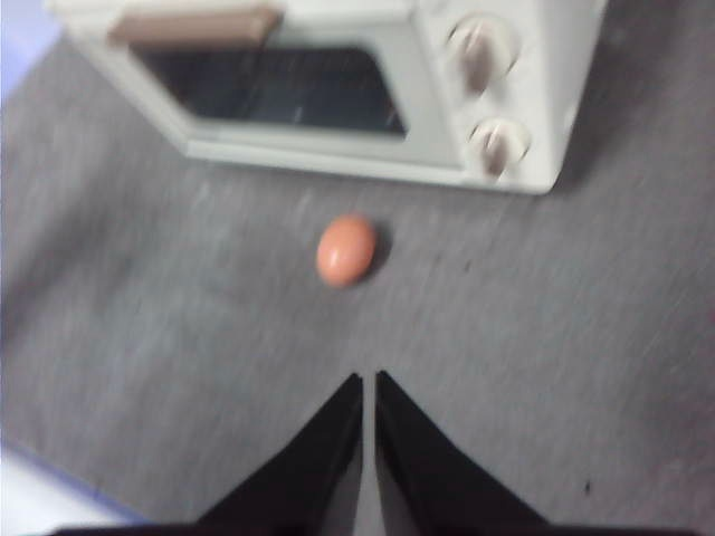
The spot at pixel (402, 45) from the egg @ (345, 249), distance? 14.9 cm
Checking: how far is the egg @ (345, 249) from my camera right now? 37.7 cm
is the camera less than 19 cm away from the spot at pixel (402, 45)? no
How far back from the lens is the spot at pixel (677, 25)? 41.7 cm
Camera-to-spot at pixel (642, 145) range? 37.5 cm
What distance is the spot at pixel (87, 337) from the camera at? 46.6 cm
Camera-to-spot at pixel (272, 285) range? 42.7 cm
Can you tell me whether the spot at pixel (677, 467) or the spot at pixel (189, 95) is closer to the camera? the spot at pixel (677, 467)
